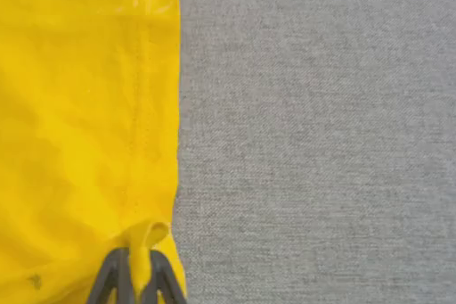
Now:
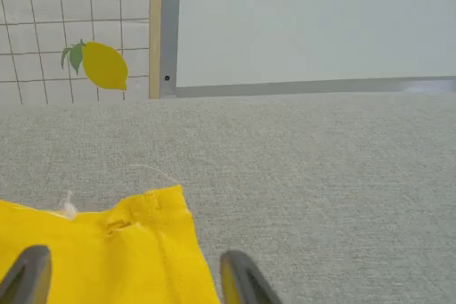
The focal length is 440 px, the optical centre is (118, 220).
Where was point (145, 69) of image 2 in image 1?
out of view
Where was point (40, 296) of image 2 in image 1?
moved
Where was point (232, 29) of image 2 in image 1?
out of view
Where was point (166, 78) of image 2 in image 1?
out of view
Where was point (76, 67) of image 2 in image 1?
out of view
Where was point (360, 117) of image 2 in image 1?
out of view
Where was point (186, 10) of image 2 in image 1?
out of view
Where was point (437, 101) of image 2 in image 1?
out of view
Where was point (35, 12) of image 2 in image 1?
out of view
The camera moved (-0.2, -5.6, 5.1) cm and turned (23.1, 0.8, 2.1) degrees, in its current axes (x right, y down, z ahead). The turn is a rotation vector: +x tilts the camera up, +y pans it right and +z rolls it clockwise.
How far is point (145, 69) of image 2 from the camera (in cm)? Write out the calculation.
Same point in image 1: out of view, so can't triangulate
Depth by eye ≈ 81.3 cm
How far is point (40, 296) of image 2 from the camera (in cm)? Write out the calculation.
Same point in image 1: it moved, so can't triangulate
Depth by eye ≈ 9.9 cm
